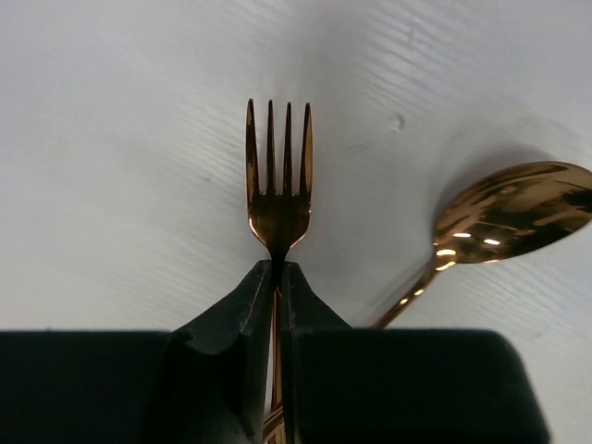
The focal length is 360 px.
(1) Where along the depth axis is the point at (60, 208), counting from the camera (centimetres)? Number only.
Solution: 15.5
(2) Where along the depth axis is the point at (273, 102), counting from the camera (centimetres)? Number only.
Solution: 12.6
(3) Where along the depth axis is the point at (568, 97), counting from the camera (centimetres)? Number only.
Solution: 11.6
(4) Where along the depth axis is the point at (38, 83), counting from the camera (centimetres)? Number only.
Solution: 13.1
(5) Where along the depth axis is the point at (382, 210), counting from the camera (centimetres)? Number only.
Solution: 14.0
